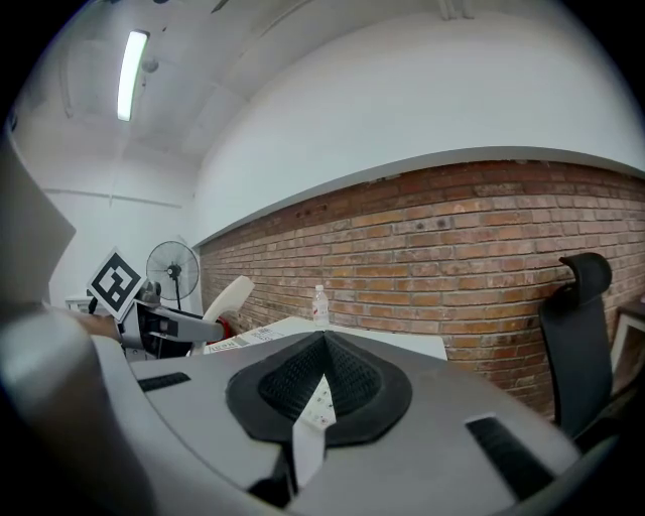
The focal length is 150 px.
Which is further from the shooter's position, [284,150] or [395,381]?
[284,150]

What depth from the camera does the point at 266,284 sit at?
108.3 centimetres

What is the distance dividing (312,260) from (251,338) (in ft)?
1.623

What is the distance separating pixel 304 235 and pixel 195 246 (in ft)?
7.597

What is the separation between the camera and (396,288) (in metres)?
0.602

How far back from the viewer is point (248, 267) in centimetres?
123.9

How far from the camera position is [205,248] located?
2.061m

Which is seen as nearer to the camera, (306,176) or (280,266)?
(306,176)

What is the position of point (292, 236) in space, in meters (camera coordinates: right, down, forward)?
(-0.195, -0.130, 0.944)

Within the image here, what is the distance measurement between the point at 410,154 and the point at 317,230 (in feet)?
1.858

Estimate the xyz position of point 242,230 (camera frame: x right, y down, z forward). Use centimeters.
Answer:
(-76.4, -25.1, 132.3)

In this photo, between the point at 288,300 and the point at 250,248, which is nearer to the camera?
the point at 288,300

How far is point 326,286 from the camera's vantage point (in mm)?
798

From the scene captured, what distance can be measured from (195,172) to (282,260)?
10.412ft

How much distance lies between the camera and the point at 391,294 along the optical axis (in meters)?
0.613

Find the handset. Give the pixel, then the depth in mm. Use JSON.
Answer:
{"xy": [227, 299], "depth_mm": 204}

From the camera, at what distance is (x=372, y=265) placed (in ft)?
2.179

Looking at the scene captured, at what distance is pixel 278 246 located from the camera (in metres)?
1.018
